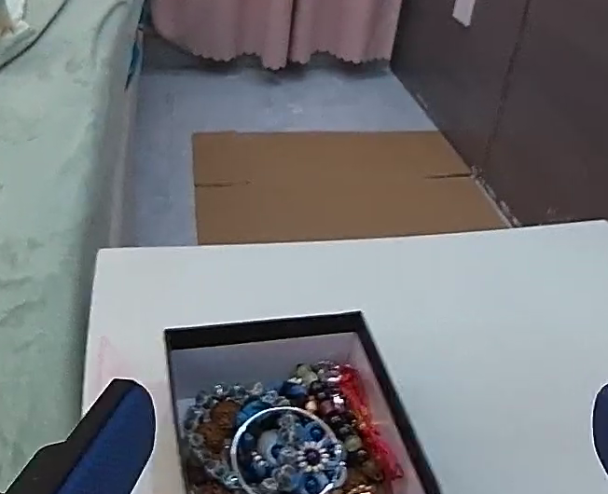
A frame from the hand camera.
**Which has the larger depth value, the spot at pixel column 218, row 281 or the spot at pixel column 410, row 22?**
the spot at pixel column 410, row 22

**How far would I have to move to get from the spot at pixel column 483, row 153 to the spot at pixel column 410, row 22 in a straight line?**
about 1.9 feet

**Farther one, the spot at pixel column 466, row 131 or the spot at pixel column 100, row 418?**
the spot at pixel column 466, row 131

